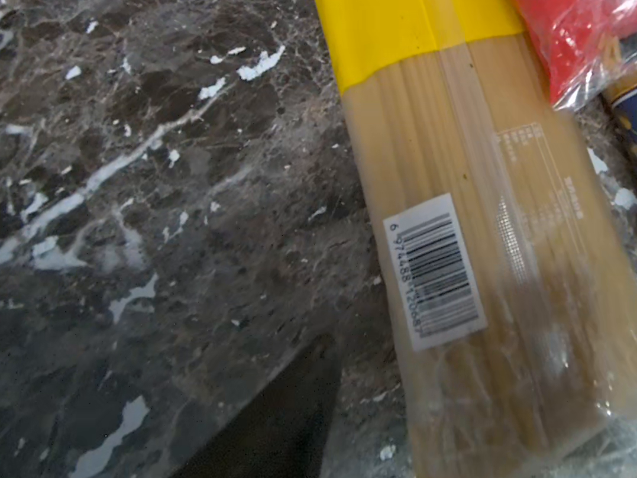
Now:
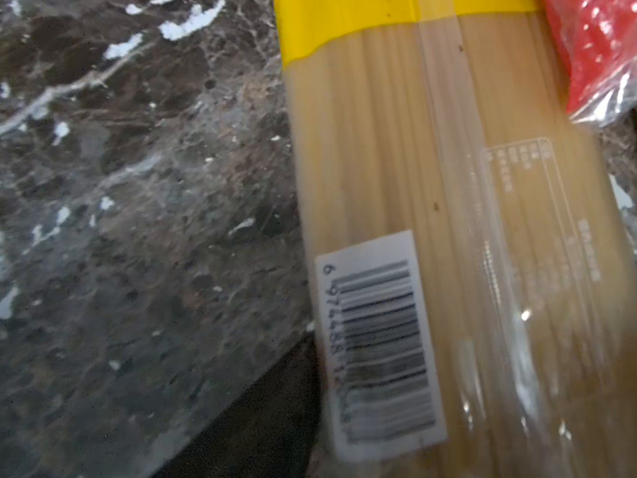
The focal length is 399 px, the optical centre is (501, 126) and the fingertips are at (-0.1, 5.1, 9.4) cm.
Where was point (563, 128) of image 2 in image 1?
[549, 115]
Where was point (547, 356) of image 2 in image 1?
[549, 269]
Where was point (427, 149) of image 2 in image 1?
[454, 138]
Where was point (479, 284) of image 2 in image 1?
[499, 224]
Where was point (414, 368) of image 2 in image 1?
[460, 283]
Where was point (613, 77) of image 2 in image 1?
[580, 75]
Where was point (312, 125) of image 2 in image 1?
[370, 130]
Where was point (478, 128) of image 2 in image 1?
[488, 119]
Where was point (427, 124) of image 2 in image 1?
[452, 121]
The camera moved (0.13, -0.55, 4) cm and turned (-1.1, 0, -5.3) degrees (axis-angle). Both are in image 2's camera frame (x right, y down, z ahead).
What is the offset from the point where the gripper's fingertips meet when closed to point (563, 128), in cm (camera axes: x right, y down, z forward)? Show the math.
In image 1: (549, 115)
Lens distortion: small
Without the rotation = (549, 115) rotated by (1.1, 0, 5.3) degrees = (550, 112)
Disparity in y = 112 - 128 = -16 px
Pixels from centre = 112 - 126 = -14 px
Depth = (focal length * move down - pixels from centre * move ahead) / disparity = (399 * (-0.55) - (-14) * 4) / (-16) = (-219.45 - (-56)) / (-16) = -163.45 / (-16) = 10.2 cm
Right of the camera = (x - centre x) * depth / focal length = (563 - 501) * 10.2 / 399 = 1.6 cm
Down from the camera = (y - centre y) * depth / focal length = (128 - 126) * 10.2 / 399 = 0.1 cm
Offset = (right, down, depth) - fingertips = (1.6, 0.1, 10.2) - (-0.1, 5.1, 9.4) = (1.7, -5.0, 0.8) cm
Would the fingertips close on that exact spot? no
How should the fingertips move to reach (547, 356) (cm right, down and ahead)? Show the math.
In image 1: (549, 269)
Lens distortion: small
Without the rotation = (549, 269) rotated by (1.1, 0, 5.3) degrees = (536, 264)
Disparity in y = 264 - 356 = -92 px
Pixels from centre = 264 - 126 = 138 px
Depth = (focal length * move down - pixels from centre * move ahead) / disparity = (399 * (-0.55) - 138 * 4) / (-92) = (-219.45 - 552) / (-92) = -771.45 / (-92) = 8.4 cm
Right of the camera ~ 1.0 cm
Down from the camera ~ 4.5 cm
Offset = (right, down, depth) - fingertips = (1.0, 4.5, 8.4) - (-0.1, 5.1, 9.4) = (1.1, -0.6, -1.0) cm
Would the fingertips close on that exact spot? yes
